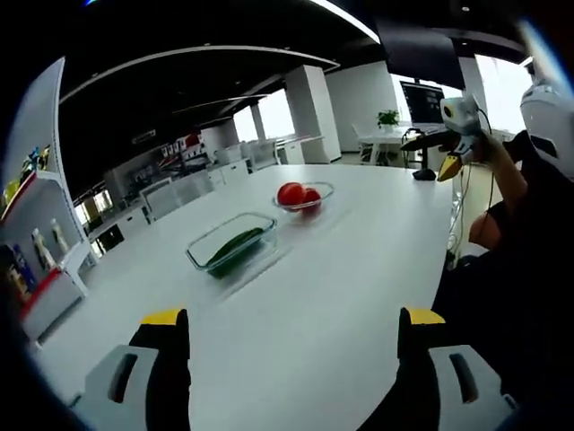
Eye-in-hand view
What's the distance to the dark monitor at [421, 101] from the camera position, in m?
0.63

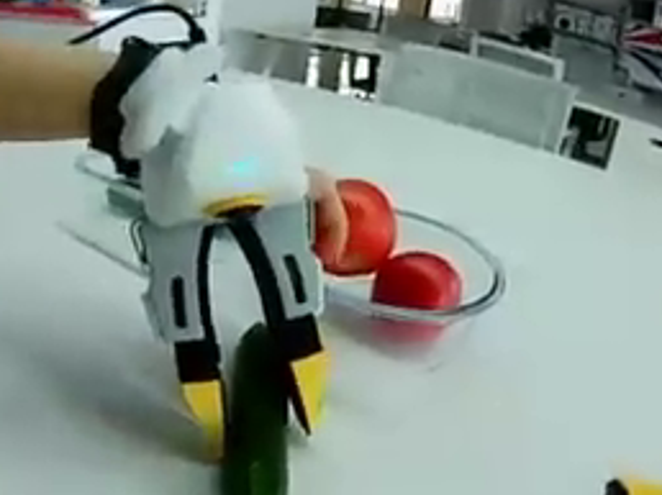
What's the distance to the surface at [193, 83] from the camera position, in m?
0.21

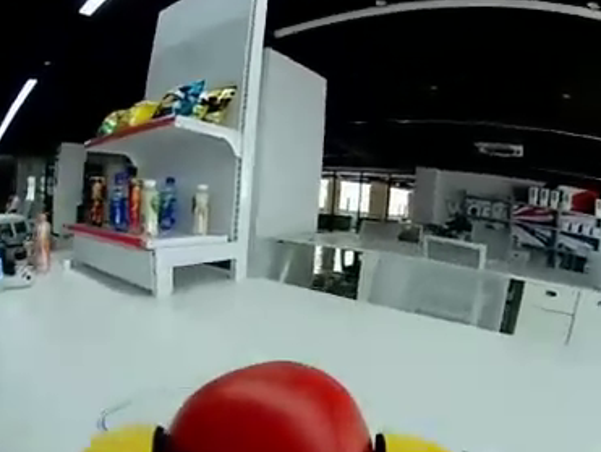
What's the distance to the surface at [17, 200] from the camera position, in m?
5.02

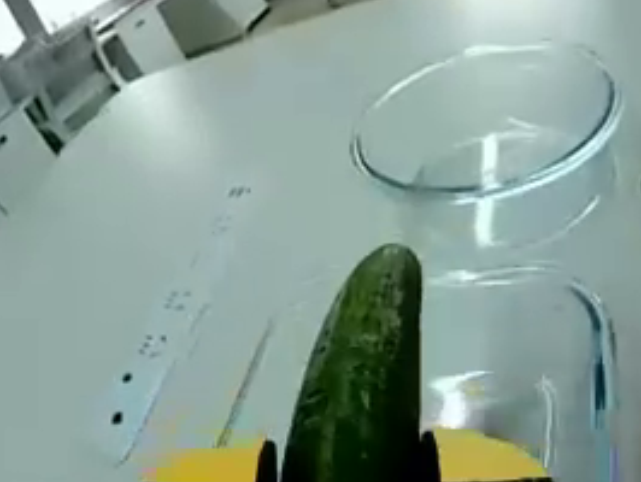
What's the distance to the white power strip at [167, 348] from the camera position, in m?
0.35

